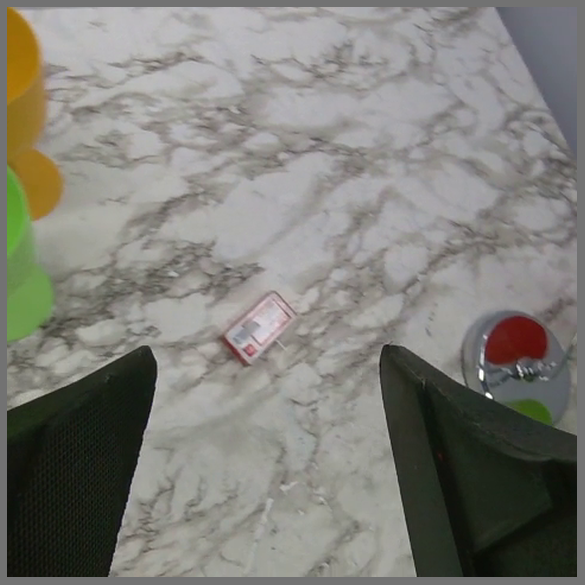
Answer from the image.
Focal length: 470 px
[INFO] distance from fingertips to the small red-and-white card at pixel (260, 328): 29.0 cm
